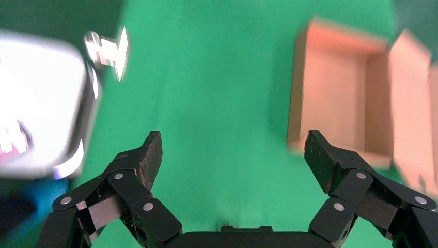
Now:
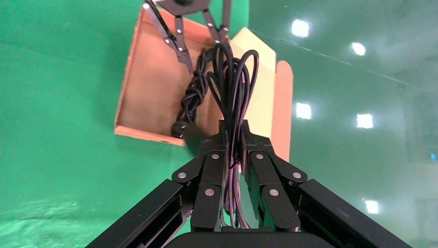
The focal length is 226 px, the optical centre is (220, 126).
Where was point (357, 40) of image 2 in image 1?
out of view
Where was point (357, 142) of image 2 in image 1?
out of view
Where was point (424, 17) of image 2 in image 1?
out of view
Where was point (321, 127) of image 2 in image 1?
out of view
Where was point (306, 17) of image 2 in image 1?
out of view
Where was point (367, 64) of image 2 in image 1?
out of view
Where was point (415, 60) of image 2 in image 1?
out of view
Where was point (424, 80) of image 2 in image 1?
out of view
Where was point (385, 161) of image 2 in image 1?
out of view
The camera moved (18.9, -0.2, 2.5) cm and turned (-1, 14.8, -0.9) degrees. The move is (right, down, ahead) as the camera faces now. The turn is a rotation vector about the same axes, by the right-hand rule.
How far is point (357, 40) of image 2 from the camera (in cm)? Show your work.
In image 1: out of view, so can't triangulate
Depth by eye ≈ 81.2 cm
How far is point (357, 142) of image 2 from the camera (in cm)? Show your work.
In image 1: out of view, so can't triangulate
Depth by eye ≈ 71.8 cm
